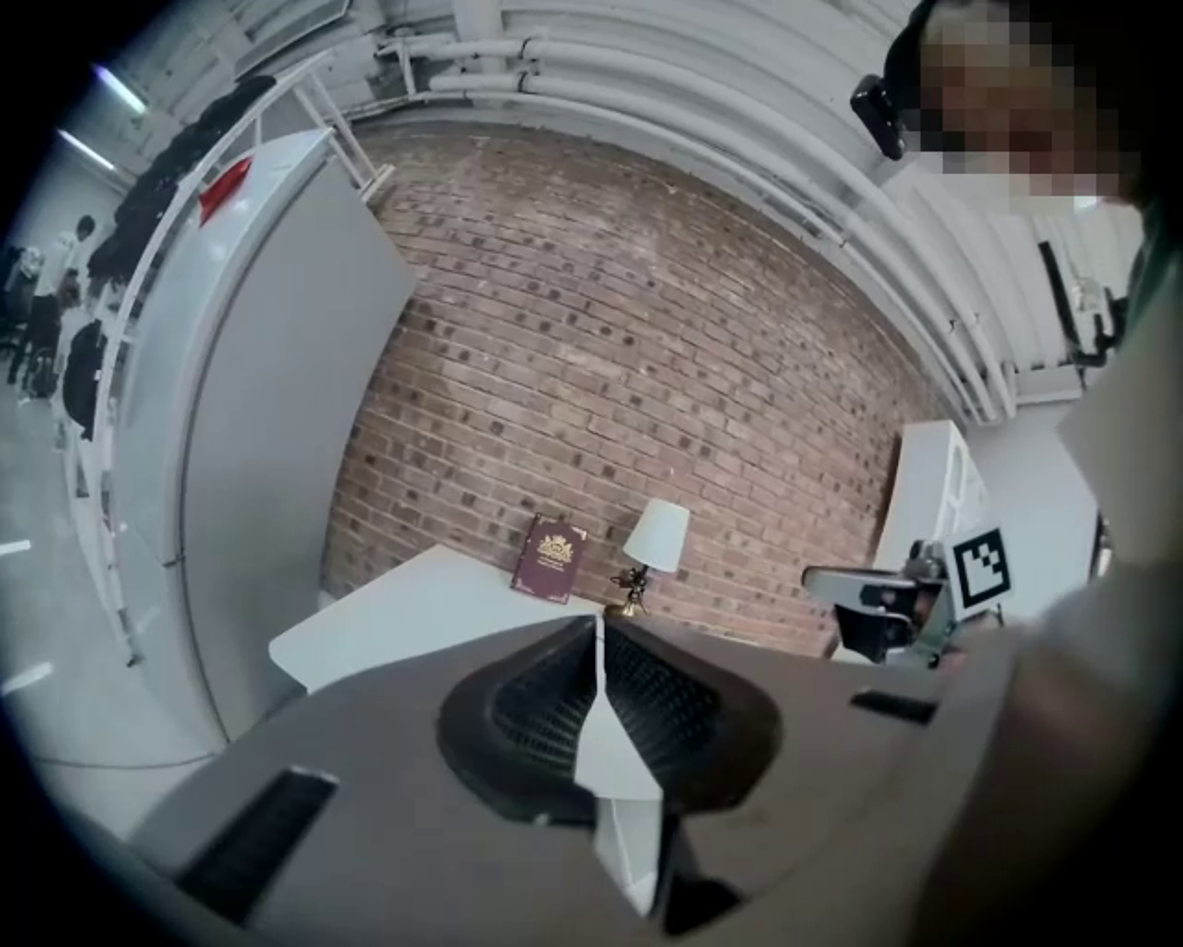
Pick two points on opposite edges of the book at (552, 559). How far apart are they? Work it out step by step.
Physical size: about 15.9 cm
Edges: (523, 550), (577, 568)
Size in pixels = sqrt((577 - 523)^2 + (568 - 550)^2) = 57 px
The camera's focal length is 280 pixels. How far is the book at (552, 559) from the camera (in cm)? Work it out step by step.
Distance = focal length * physical size / size in pixels = 280 * 15.9 / 57 = 78.1 cm
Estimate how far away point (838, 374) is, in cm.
93.6
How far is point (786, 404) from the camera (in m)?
0.91
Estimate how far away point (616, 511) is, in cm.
85.3
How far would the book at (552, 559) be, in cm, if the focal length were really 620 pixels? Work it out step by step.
Distance = focal length * physical size / size in pixels = 620 * 15.9 / 57 = 172.9 cm
